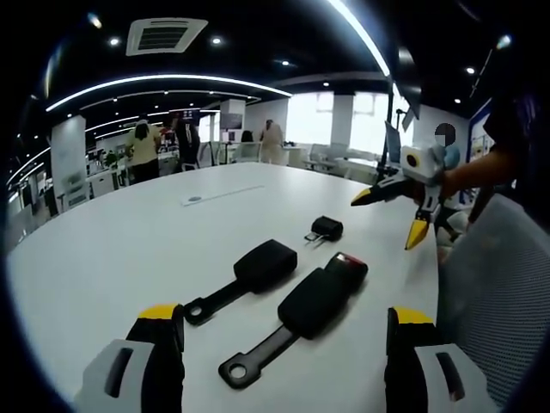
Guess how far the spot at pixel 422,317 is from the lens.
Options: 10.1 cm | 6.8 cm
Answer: 6.8 cm
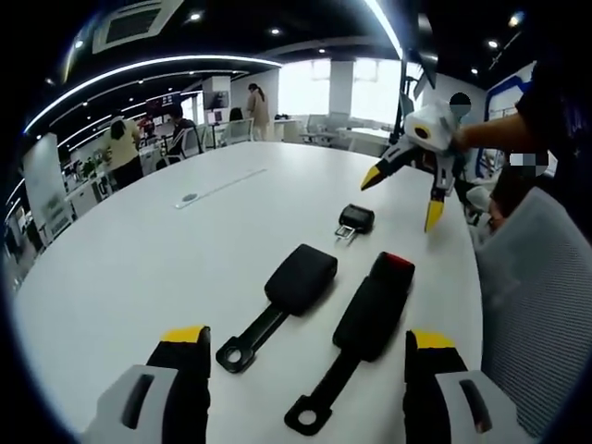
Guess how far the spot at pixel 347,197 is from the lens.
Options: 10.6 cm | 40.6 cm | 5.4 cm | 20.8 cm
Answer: 40.6 cm
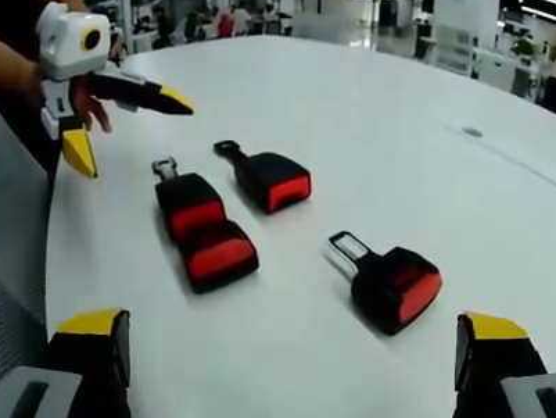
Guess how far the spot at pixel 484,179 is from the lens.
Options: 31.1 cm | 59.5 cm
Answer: 31.1 cm
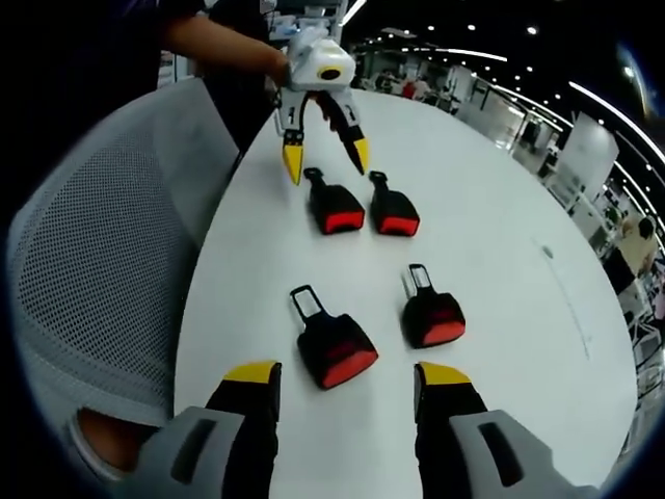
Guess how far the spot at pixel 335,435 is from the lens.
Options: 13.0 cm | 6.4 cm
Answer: 13.0 cm
